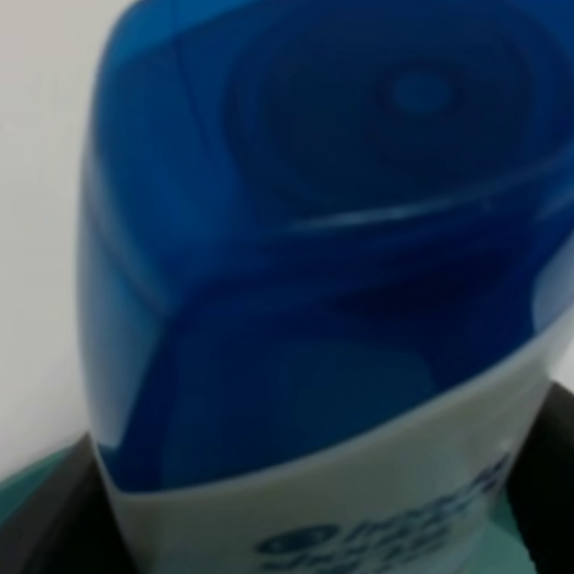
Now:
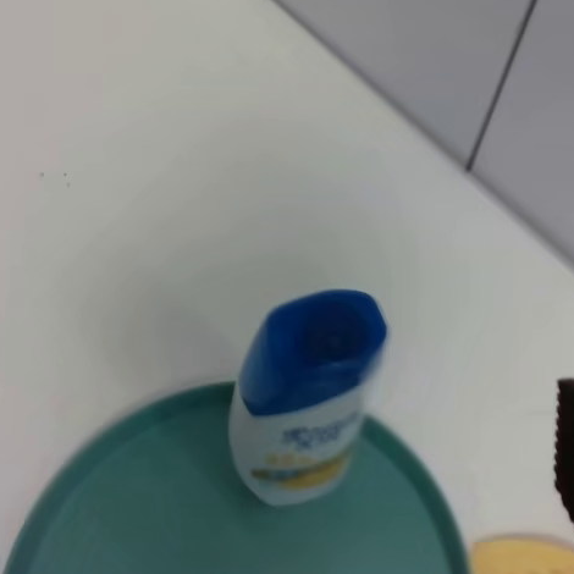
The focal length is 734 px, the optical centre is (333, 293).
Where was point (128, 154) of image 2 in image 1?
out of view
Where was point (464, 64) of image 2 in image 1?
out of view
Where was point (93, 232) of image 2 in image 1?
out of view
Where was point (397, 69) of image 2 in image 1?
out of view
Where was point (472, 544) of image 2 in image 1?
out of view
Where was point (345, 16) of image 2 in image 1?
out of view
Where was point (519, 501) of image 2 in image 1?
out of view
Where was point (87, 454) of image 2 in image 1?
out of view
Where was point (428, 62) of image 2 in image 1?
out of view
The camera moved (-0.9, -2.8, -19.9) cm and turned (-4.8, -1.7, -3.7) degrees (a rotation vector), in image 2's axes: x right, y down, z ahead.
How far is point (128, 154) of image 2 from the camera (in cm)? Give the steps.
Match in image 1: out of view, so can't triangulate
Depth ≈ 49.1 cm
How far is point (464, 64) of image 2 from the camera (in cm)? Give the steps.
Match in image 1: out of view, so can't triangulate
Depth ≈ 49.7 cm
